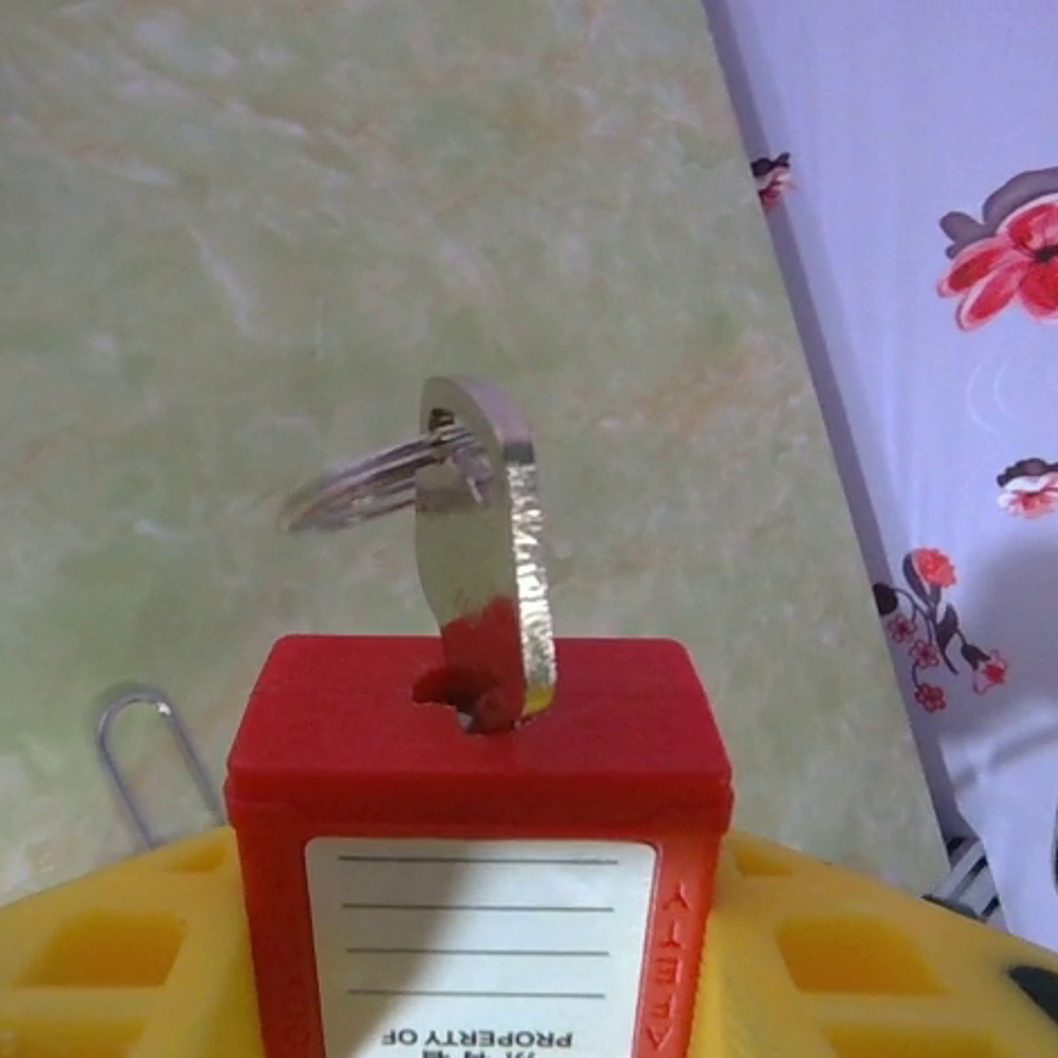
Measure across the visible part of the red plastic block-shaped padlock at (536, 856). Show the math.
Real span ~ 3.6 cm
Edge pixels: (241, 856), (715, 856)
Apparent span = 715 - 241 = 474 px
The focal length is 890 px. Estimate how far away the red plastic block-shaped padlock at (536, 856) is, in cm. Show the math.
Depth = focal length * real span / apparent span = 890 * 3.6 / 474 = 6.8 cm
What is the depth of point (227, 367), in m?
0.324
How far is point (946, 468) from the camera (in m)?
0.577
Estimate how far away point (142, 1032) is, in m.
0.056
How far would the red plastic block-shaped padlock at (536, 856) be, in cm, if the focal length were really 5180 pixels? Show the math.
Depth = focal length * real span / apparent span = 5180 * 3.6 / 474 = 39.3 cm
